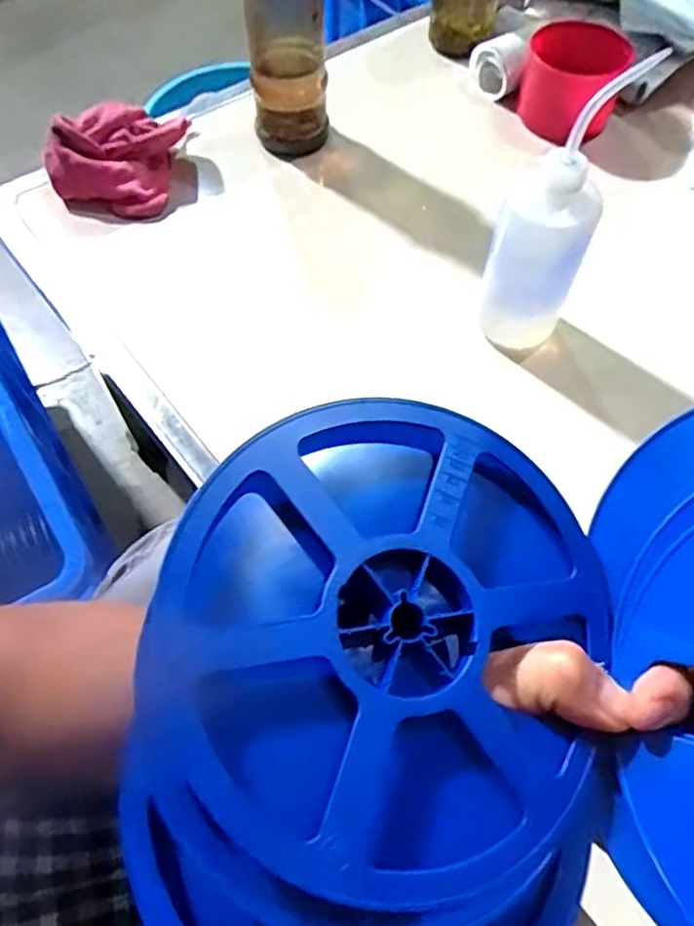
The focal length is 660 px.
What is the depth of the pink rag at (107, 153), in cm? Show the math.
Edges: (45, 145), (171, 175)
Actual size ≈ 13.1 cm
Size in pixels = √((171 − 45)² + (175 − 145)²) = 130 px
Depth = focal length × actual size ÷ size in pixels = 660 × 13.1 ÷ 130 = 66.5 cm
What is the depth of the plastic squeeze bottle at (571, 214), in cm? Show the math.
Edges: (637, 63), (512, 355)
Actual size ≈ 23.8 cm
Size in pixels = √((637 − 512)² + (355 − 63)²) = 318 px
Depth = focal length × actual size ÷ size in pixels = 660 × 23.8 ÷ 318 = 49.4 cm
